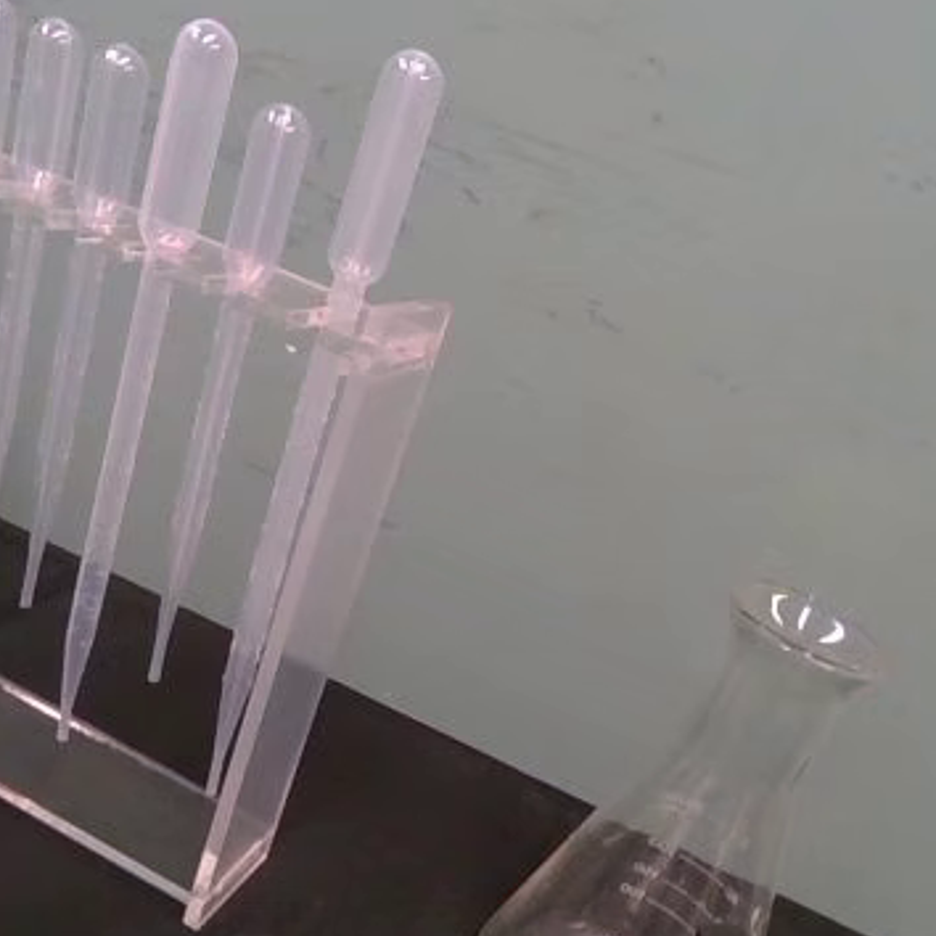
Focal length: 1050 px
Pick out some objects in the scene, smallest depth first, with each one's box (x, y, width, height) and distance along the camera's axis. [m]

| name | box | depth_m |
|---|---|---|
| clear plastic pipette | [209, 50, 235, 743] | 0.231 |
| clear plastic pipette | [58, 19, 180, 721] | 0.235 |
| clear plastic pipette | [148, 103, 161, 579] | 0.236 |
| clear plastic pipette | [19, 42, 129, 566] | 0.250 |

